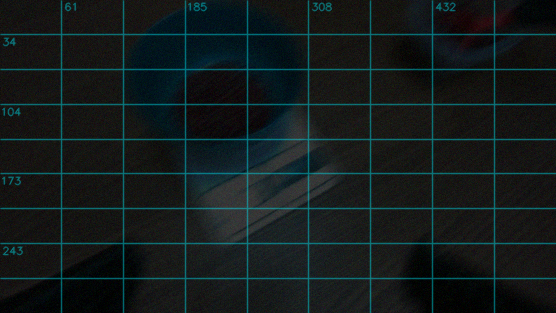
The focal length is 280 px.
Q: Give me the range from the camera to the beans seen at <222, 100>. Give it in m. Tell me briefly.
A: I'd estimate 0.314 meters.
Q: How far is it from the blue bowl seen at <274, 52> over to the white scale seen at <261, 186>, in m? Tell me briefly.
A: It's about 0.153 meters.
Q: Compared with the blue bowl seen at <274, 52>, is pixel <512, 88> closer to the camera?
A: No
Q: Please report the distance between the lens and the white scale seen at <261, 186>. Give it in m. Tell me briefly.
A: 0.313 meters or so.
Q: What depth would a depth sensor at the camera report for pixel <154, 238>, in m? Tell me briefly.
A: Looks like 0.303 meters.
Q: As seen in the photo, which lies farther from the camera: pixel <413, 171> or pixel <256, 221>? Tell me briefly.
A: Pixel <413, 171> is the farther one.
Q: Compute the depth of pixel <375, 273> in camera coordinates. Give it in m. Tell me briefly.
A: That's 0.303 meters.
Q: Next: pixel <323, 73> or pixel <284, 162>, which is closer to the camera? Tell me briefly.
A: Pixel <284, 162> is in front.
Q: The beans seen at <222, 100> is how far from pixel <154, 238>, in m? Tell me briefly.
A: Estimated: 0.167 meters.
